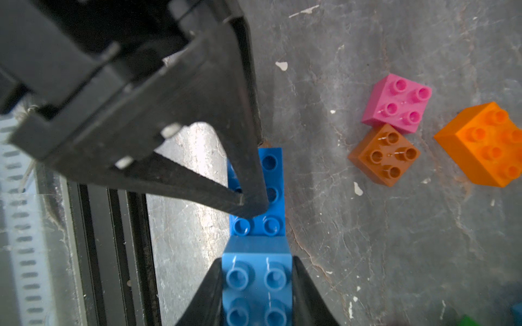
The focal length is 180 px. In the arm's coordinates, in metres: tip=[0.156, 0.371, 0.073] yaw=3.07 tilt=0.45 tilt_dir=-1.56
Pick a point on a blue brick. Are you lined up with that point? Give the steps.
Blue brick: at (255, 284)
Spot straight below the gripper: (257, 266)
Gap right in the image ≈ 0.000 m
Gap up in the image ≈ 0.002 m
Image right, in the arm's axes = (cos(yaw), sin(yaw)) = (cos(3.07), sin(3.07)) = (-0.997, 0.072)
Image up, in the arm's axes = (-sin(yaw), cos(yaw)) = (-0.072, -0.997)
Move = gap right · image right + gap up · image up = 0.000 · (-0.997, 0.072) + 0.002 · (-0.072, -0.997) = (0.000, -0.002) m
Target = tip + move = (0.156, 0.371) + (0.000, -0.002) = (0.156, 0.369) m
Length of the move = √(0.000² + (-0.002)²) = 0.002 m
Lined up (within 0.02 m)? 0.002 < 0.02, so yes
